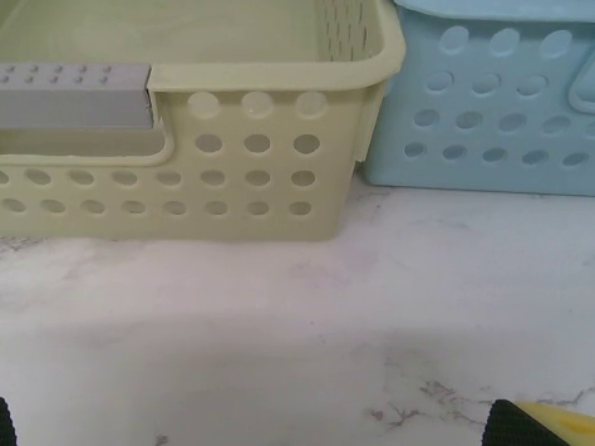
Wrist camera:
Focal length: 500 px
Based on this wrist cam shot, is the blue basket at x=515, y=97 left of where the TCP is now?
no
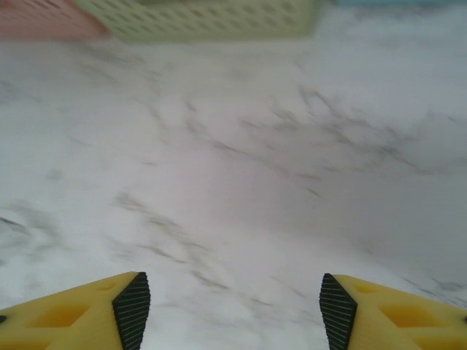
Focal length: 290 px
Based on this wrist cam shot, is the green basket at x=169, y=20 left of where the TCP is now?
yes
